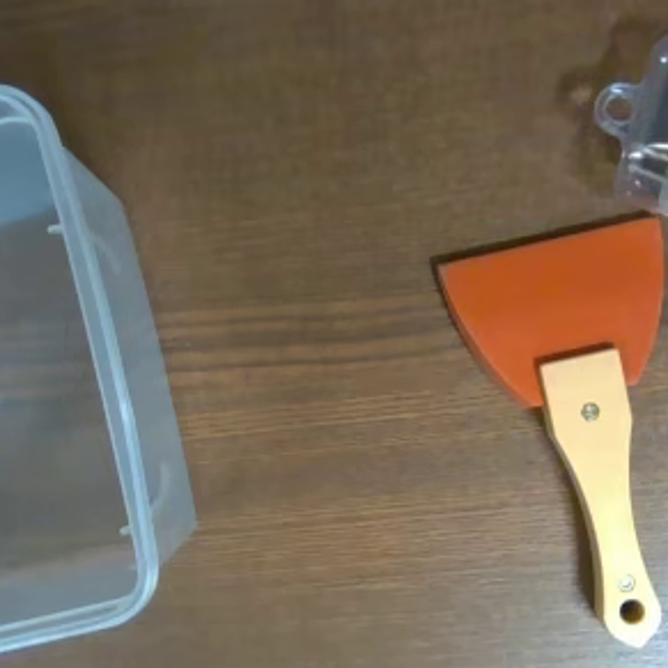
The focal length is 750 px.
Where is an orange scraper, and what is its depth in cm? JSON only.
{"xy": [556, 297], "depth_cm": 32.8}
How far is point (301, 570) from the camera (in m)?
0.346
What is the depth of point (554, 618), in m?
0.340
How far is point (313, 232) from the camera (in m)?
0.341
